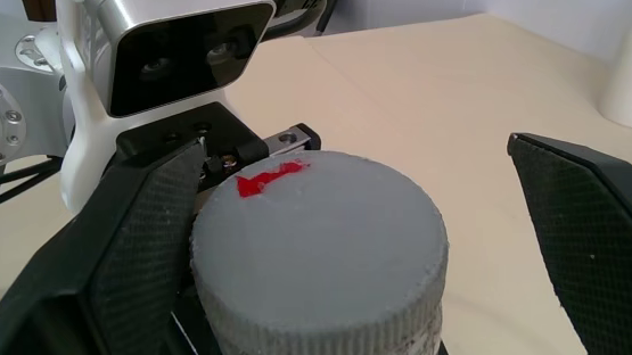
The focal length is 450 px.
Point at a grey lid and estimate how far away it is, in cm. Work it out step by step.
Pixel: (321, 269)
Endpoints: (193, 258), (446, 258)
Apparent size = 446 - 193 = 253 px
Real size: about 4.4 cm
Depth = focal length * real size / apparent size = 450 * 4.4 / 253 = 7.8 cm
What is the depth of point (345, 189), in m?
0.091
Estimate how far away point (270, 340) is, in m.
0.067
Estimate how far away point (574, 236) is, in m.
0.077
